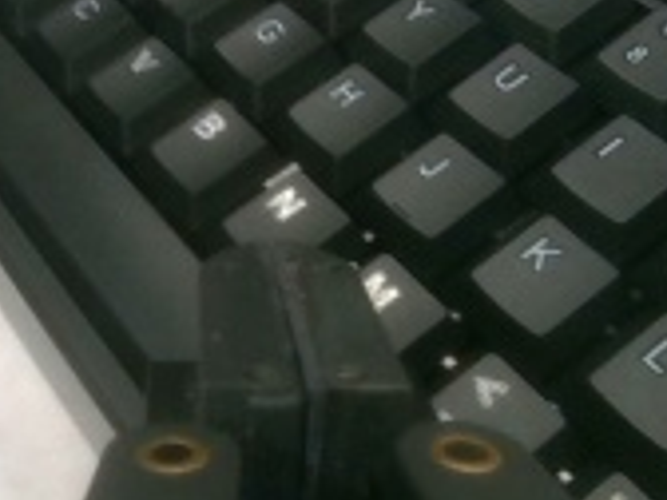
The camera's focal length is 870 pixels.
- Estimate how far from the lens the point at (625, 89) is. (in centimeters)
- The depth is 13.0 centimeters.
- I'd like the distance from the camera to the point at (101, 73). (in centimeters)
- Its depth is about 13.9 centimeters.
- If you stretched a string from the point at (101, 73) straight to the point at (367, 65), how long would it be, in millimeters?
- Just about 43 millimeters.
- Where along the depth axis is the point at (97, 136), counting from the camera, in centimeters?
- Somewhere near 14.0 centimeters.
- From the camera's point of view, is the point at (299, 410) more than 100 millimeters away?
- No.
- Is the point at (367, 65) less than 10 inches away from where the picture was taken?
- Yes.
